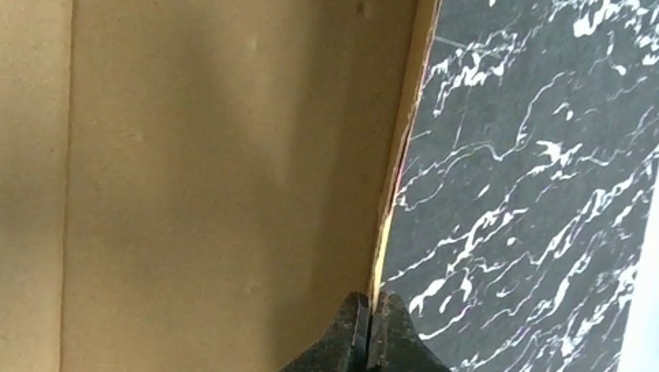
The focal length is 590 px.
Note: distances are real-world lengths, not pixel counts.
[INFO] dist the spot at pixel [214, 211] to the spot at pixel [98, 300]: 0.042 metres
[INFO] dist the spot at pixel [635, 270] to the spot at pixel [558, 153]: 0.279 metres
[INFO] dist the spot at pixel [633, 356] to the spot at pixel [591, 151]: 0.368 metres
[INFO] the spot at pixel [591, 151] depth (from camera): 0.412 metres
